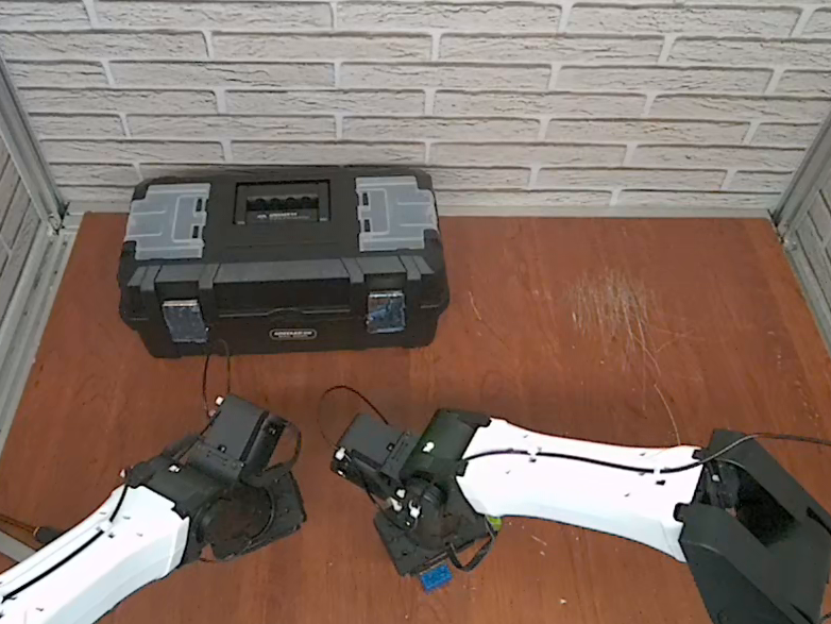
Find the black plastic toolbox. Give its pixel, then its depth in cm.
(250, 263), 93.4 cm
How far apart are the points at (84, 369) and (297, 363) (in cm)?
28.7
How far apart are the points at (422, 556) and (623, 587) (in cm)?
26.9
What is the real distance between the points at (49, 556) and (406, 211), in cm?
60.5
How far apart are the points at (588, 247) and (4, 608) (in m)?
0.942
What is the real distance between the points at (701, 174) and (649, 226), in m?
0.115
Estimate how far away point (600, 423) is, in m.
1.004
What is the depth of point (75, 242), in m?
1.189
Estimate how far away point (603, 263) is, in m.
1.169
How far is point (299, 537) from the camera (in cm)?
89.9
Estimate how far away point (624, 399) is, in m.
1.033
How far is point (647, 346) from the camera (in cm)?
107.4
